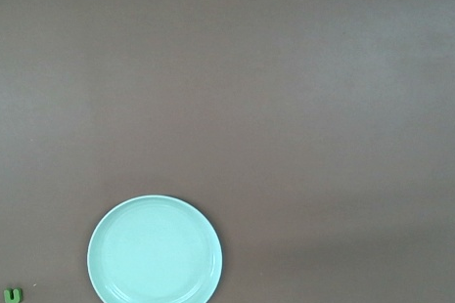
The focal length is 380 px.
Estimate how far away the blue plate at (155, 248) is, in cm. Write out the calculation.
Real span ≈ 19.7 cm
Edges: (87, 259), (221, 259)
Span in the image = 221 - 87 = 134 px
Distance from the camera = focal length · real span / span in the image = 380 · 19.7 / 134 = 55.9 cm
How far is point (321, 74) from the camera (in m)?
0.545
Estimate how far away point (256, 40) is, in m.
0.538
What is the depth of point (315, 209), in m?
0.569
